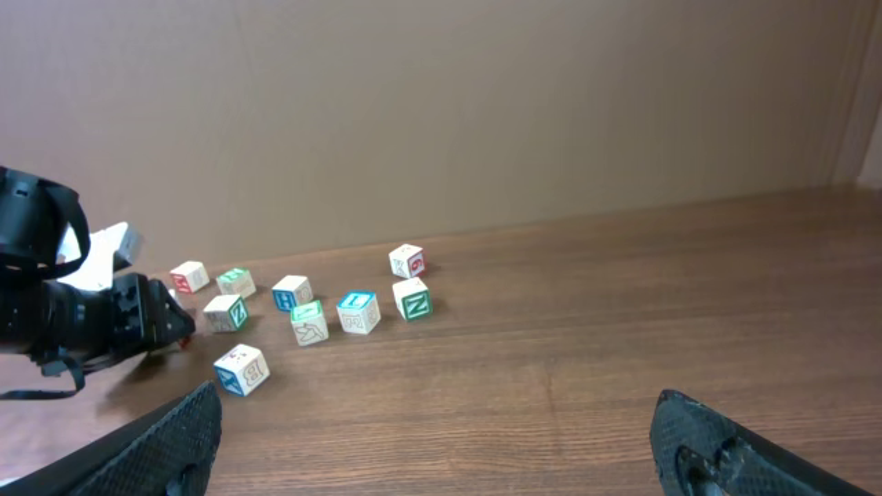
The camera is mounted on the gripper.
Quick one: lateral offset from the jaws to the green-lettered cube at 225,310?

Left by 22.7 cm

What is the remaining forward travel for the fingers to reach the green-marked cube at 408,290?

32.2 cm

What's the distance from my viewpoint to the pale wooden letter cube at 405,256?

52.4 cm

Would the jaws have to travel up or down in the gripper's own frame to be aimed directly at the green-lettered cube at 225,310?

Down

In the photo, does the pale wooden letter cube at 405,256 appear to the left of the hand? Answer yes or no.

Yes

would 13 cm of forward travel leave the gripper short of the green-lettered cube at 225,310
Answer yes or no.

Yes

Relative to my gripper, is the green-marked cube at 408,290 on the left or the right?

Left

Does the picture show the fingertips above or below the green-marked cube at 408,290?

Below

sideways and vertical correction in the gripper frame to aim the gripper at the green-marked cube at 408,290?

Left by 3.1 cm, down by 15.7 cm

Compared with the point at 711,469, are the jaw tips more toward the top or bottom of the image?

Top

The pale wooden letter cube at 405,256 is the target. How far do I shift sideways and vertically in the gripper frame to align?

Left by 3.9 cm, down by 15.7 cm

